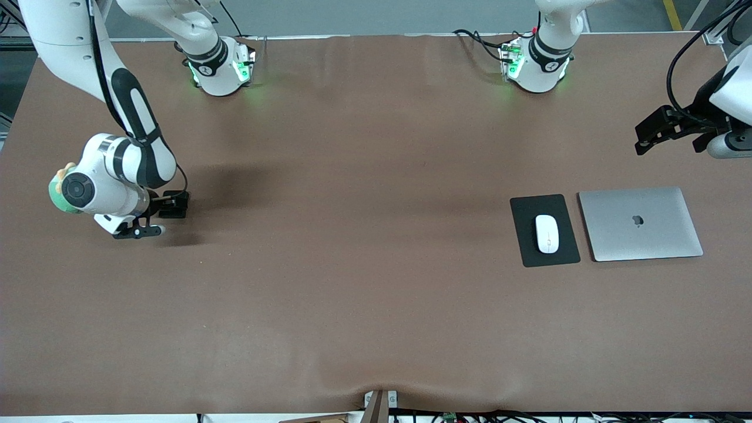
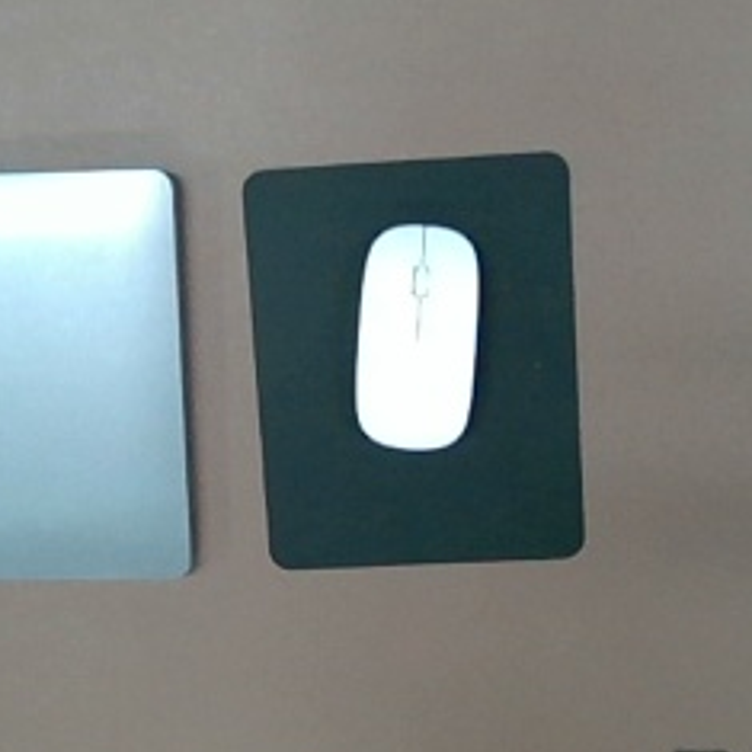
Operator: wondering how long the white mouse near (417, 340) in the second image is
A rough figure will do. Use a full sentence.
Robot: The overall length of the white mouse near (417, 340) in the second image works out to 11 cm.
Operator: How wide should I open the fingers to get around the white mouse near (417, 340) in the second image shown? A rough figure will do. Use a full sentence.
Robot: The white mouse near (417, 340) in the second image shown measures 6 cm across.
